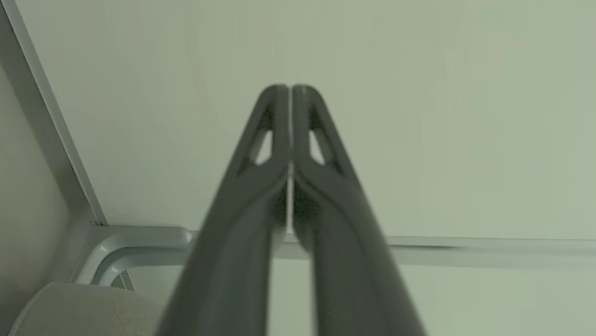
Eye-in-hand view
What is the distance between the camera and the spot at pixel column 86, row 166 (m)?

0.85 metres

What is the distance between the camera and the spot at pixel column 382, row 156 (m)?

0.79 metres

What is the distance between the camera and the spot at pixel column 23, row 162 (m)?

0.82 metres

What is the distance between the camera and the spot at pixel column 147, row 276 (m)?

1.04 metres

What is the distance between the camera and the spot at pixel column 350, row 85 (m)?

0.70 metres

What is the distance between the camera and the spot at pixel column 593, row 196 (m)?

0.81 metres

